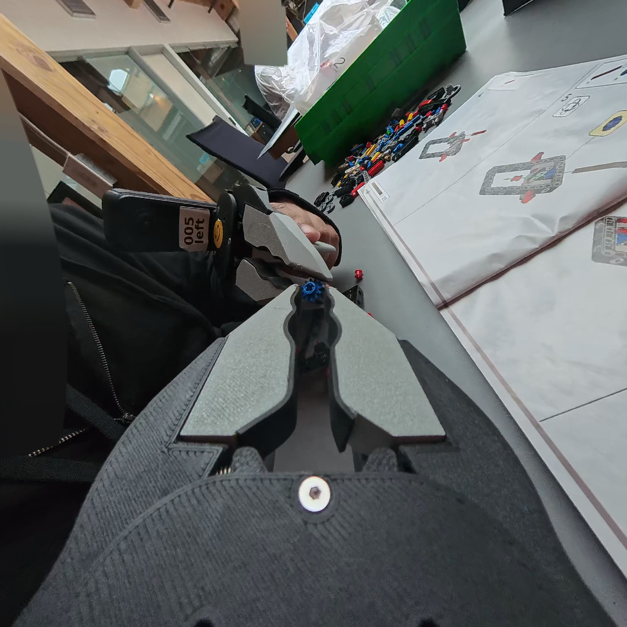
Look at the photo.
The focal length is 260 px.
1. What's the camera's distance to the blue gear seen at x=310, y=292? Report lengths in millimeters. No need to be exact. Spell it out.
One hundred forty-four millimetres
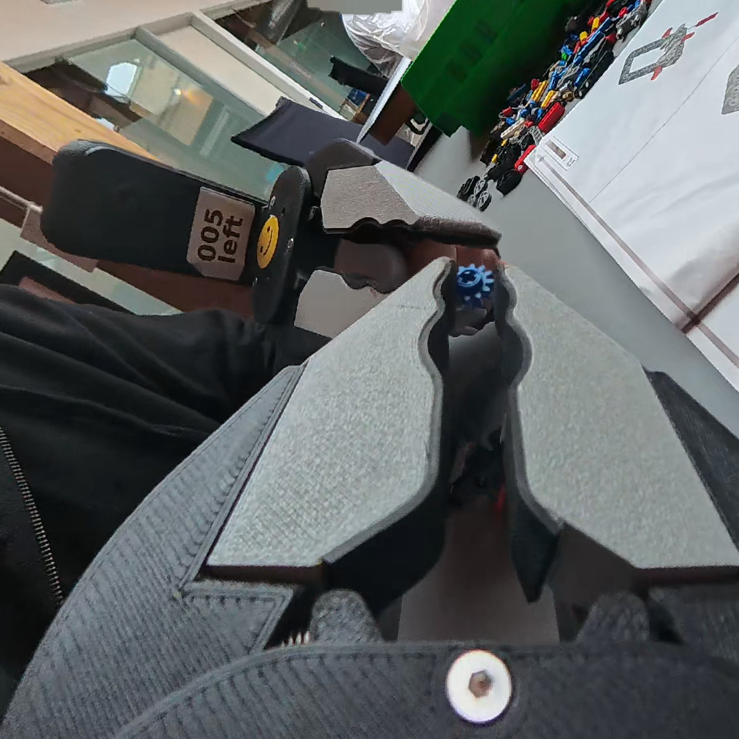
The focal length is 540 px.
2. What's the camera's distance to the green bin seen at x=530, y=3? Report lengths in millimeters. No need to be exact. Spell it out.
Four hundred fifty-seven millimetres
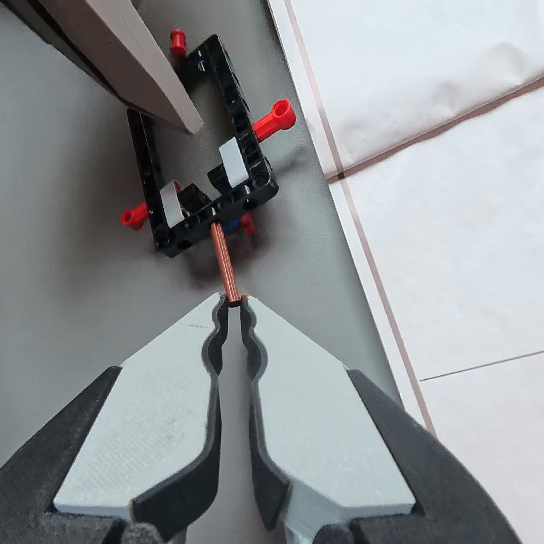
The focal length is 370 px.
3. What's the camera's distance to the grey board seen at x=61, y=226? Report lengths in millimeters. No need to be exact. Spell it out.
Two hundred fourteen millimetres
